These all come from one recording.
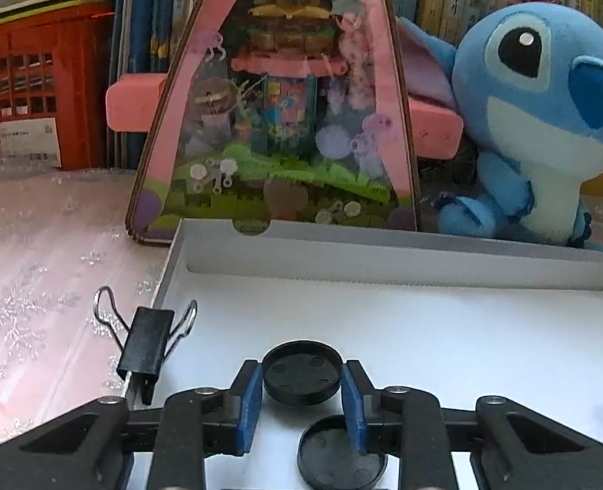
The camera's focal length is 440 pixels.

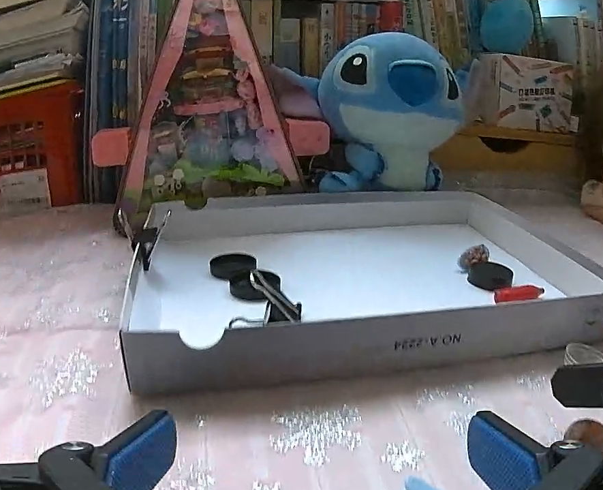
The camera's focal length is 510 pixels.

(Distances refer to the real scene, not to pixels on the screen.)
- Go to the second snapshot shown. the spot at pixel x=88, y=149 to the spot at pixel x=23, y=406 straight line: 369 millimeters.
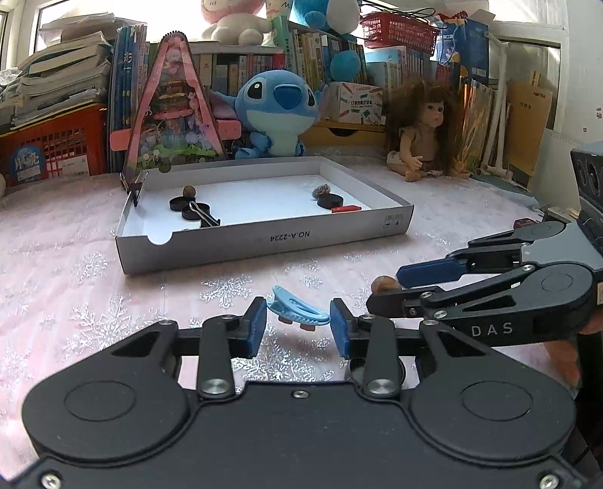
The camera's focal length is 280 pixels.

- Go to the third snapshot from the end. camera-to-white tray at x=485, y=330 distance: 225 millimeters.
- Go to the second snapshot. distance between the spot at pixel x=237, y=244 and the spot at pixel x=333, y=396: 209 millimeters.
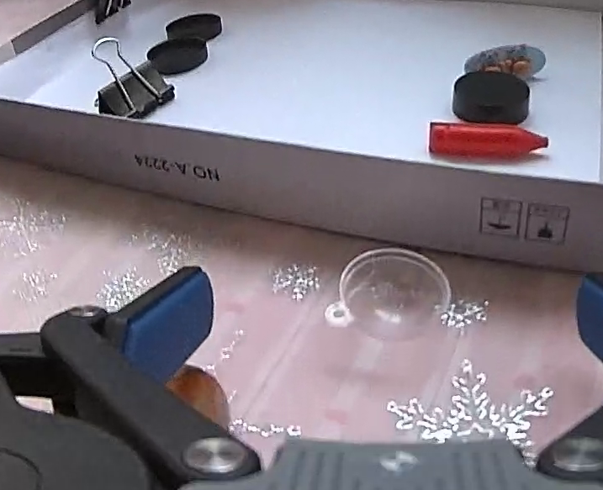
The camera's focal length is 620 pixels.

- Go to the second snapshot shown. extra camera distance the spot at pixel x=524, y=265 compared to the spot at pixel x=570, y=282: 55 millimeters.
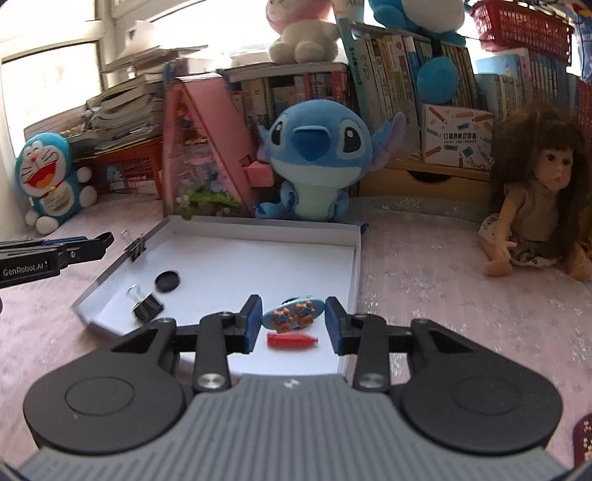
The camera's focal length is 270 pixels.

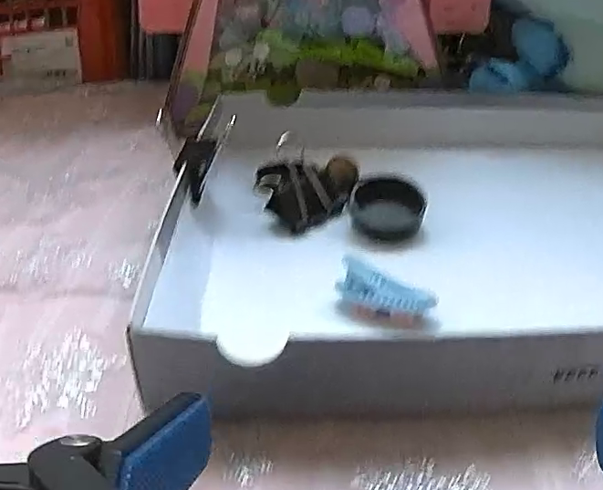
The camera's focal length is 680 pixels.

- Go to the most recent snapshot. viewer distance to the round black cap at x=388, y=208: 305 millimeters.
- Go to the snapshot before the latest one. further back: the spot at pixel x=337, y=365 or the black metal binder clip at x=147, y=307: The black metal binder clip at x=147, y=307.
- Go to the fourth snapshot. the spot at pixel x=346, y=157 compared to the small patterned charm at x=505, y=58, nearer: The spot at pixel x=346, y=157.
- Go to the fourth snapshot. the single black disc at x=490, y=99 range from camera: 247 millimeters.
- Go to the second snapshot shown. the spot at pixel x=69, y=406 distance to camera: 217 millimeters.
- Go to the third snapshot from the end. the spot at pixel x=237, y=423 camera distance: 165 millimeters.
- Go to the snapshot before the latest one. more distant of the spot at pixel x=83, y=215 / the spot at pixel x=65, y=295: The spot at pixel x=83, y=215.
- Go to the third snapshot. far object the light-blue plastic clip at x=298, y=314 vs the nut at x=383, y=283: The nut.
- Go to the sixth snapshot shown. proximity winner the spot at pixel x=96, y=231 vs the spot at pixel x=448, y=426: The spot at pixel x=448, y=426.
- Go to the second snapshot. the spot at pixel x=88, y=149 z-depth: 520 millimeters.
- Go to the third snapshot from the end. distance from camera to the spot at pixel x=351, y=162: 188 millimeters.
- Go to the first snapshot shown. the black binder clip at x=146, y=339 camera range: 151 millimeters.
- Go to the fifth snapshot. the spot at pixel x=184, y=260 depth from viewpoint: 362 millimeters.
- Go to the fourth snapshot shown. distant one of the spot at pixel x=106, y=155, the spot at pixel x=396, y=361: The spot at pixel x=106, y=155.
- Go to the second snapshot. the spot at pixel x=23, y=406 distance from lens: 214 millimeters.
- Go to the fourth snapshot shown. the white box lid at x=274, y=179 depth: 206 millimeters.
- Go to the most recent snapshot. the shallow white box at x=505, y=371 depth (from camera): 196 millimeters.
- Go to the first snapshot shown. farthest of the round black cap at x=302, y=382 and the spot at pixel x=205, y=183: The spot at pixel x=205, y=183.
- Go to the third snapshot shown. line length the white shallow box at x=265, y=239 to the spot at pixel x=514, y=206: 541 millimeters.
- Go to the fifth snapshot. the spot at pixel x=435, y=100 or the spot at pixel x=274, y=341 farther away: The spot at pixel x=435, y=100.
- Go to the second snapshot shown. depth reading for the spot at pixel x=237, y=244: 417 millimeters.
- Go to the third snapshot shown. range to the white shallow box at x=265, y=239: 242 millimeters.
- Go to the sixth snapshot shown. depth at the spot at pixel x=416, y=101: 389 millimeters.
